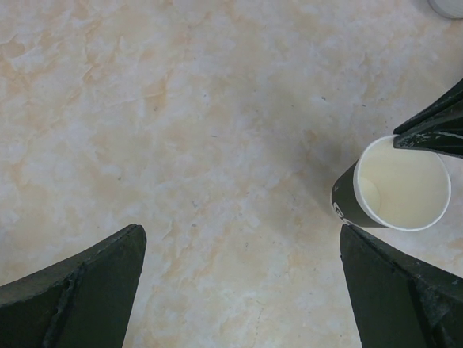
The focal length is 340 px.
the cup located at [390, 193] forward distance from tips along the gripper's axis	0.16 m.
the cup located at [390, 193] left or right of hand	Right.
